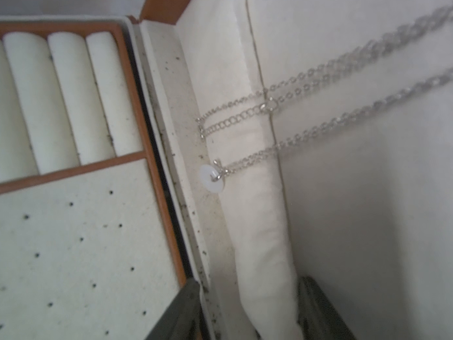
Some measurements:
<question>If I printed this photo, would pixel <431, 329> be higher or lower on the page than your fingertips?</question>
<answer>lower</answer>
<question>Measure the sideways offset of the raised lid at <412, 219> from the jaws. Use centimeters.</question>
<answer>right: 4.7 cm</answer>
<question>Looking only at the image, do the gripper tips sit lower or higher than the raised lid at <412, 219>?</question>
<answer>lower</answer>
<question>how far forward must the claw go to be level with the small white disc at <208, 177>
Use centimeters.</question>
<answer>2.9 cm</answer>
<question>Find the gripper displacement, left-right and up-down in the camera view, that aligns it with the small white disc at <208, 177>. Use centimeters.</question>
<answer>left: 2.1 cm, up: 3.2 cm</answer>
